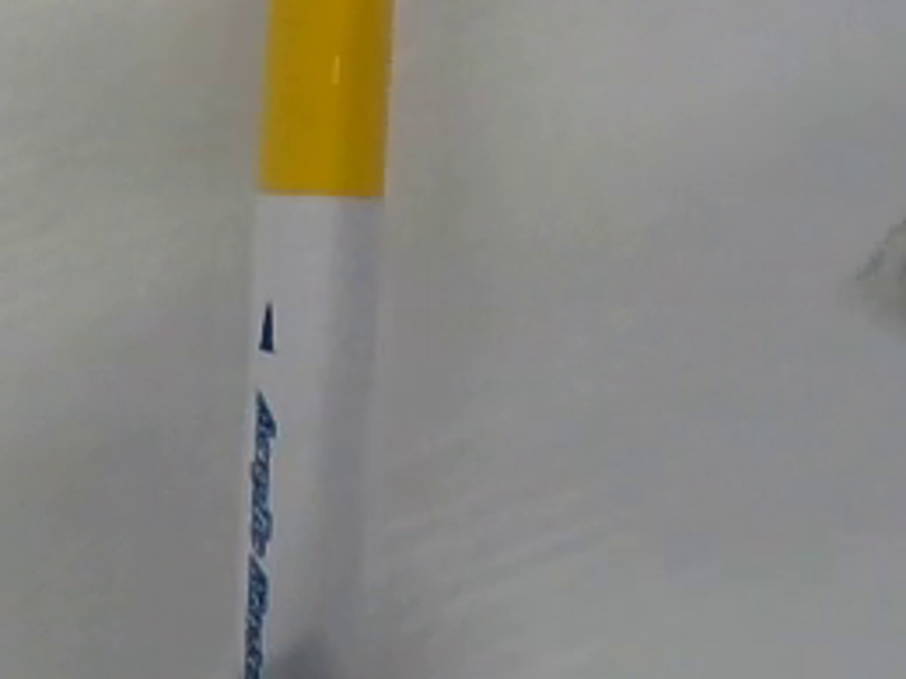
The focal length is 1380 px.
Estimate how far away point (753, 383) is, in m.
0.173
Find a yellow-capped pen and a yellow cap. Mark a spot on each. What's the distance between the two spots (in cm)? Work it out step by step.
Yellow-capped pen: pixel (316, 264), depth ~ 12.9 cm
Yellow cap: pixel (330, 1), depth ~ 12.4 cm
Gap in the image plane ~ 2.3 cm
Depth gap = 12.9 - 12.4 = 0.5 cm
Total distance = sqrt(gap in the image plane**2 + depth gap**2) = sqrt(2.3**2 + 0.5**2) = 2.4 cm
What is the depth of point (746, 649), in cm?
18.2
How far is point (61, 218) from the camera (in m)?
0.161
